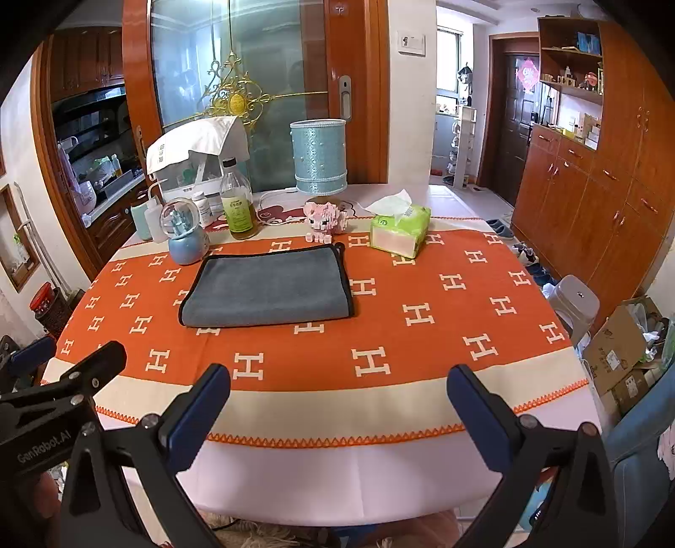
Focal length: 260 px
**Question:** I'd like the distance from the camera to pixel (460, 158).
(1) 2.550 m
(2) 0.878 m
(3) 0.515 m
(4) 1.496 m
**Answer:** 1

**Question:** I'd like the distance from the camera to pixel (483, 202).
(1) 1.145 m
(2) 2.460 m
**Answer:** 2

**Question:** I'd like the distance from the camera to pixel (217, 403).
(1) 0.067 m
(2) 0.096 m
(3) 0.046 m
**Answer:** 2

